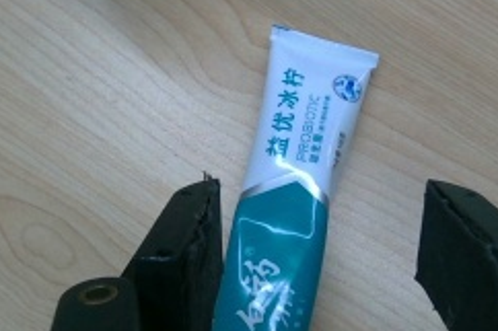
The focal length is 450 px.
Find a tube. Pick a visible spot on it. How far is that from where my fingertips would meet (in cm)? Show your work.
Where the fingertips would meet: pixel (318, 219), depth ≈ 11.2 cm
Tube: pixel (317, 72), depth ≈ 17.8 cm
Ahead = object depth - fingertip depth = 17.8 - 11.2 = 6.6 cm
Right of the fingertips ≈ 0.5 cm
Down from the fingertips ≈ -5.3 cm
Total distance = √(ahead² + right² + down²) = √(6.6² + 0.5² + (-5.3)²) = 8.5 cm
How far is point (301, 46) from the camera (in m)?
0.183
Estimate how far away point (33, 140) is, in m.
0.186
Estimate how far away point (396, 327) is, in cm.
17.0
